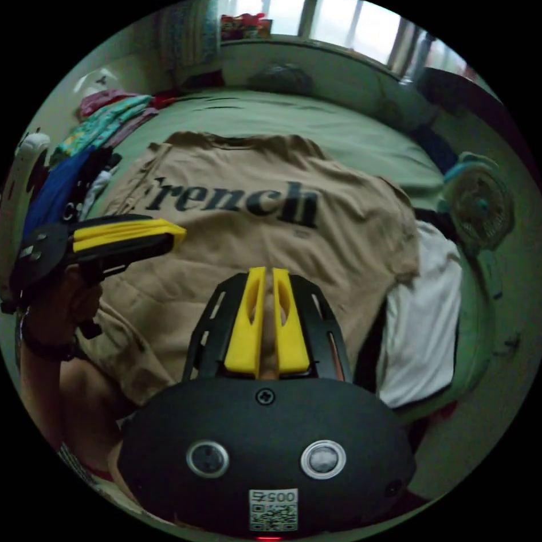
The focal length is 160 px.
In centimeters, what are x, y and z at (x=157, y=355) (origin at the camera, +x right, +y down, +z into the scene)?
(-14.0, 10.3, 15.2)

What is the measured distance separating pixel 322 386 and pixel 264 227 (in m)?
0.209

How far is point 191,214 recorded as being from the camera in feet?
0.729

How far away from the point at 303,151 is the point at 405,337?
385mm

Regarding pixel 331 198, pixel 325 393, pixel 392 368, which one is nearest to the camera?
pixel 325 393

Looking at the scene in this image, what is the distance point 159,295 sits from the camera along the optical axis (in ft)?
0.625

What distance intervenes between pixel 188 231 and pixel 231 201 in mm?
79

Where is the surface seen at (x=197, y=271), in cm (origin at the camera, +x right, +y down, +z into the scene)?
(-10.1, 0.0, 20.9)

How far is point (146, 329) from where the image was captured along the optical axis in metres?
0.168

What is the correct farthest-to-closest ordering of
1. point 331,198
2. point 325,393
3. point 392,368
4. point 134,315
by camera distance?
point 331,198, point 134,315, point 392,368, point 325,393

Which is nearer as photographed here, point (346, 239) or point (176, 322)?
point (176, 322)

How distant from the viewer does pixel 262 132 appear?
340 millimetres

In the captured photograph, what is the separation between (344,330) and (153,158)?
0.520m

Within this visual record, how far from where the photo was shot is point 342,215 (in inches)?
8.80

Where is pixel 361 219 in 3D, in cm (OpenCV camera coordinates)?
(13.8, -7.9, 21.5)

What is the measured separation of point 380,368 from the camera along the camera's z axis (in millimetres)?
147

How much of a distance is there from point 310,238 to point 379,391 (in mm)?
224

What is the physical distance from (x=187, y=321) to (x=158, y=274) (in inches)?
3.29

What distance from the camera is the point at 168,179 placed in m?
0.256

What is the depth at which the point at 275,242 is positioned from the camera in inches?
8.68

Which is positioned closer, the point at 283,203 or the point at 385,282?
the point at 385,282

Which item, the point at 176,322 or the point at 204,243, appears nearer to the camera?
the point at 176,322

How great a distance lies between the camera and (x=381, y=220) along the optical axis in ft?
0.656
